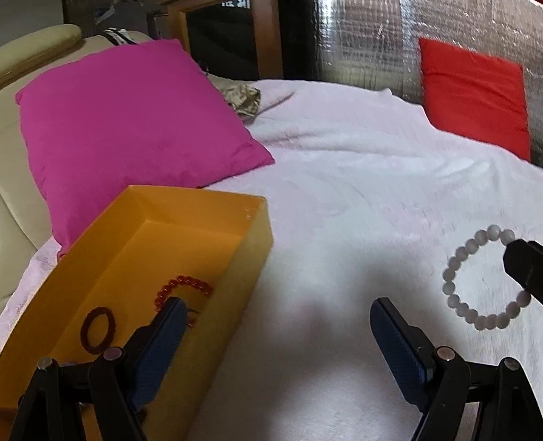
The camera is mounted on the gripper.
How far is the point at (89, 282) from me, looking through this camera? Measure in mm.
249 mm
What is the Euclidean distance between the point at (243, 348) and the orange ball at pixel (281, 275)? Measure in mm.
I don't see an orange ball.
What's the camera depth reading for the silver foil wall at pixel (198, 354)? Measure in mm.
I can't see the silver foil wall here.
Camera-to-magenta pillow at pixel (128, 125) range? Measure in mm.
312 mm
Point to the orange box, then give the depth in mm.
(200, 210), 285 mm
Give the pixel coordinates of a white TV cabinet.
This image doesn't seem to have a white TV cabinet in it.
